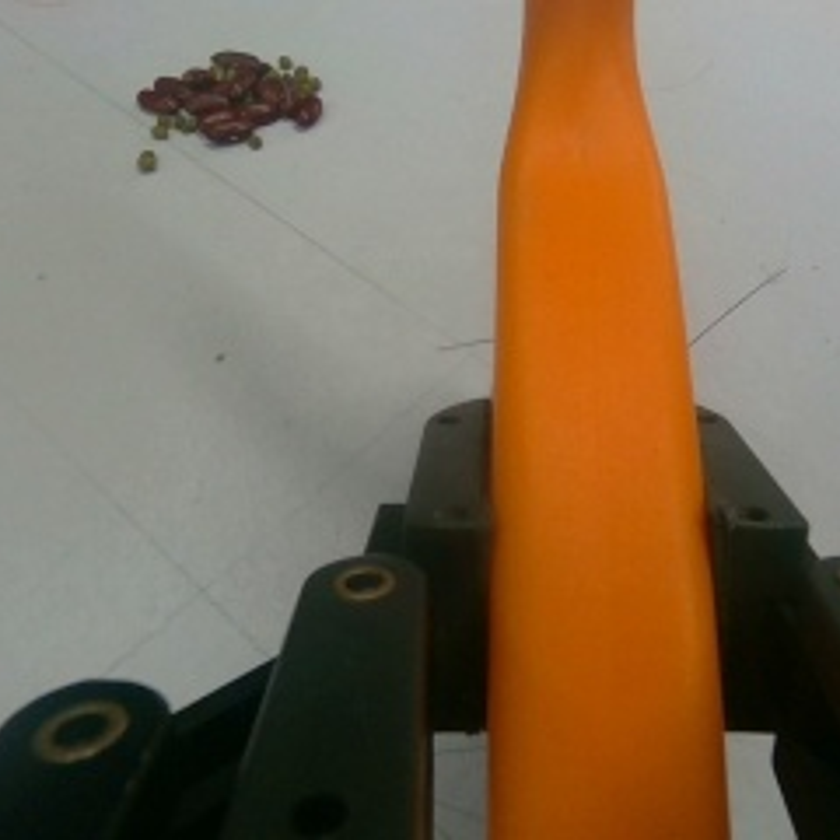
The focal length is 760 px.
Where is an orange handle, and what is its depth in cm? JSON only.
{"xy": [603, 670], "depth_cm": 7.2}
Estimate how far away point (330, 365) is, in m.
0.21
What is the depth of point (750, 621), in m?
0.08
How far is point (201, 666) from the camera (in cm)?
16.3
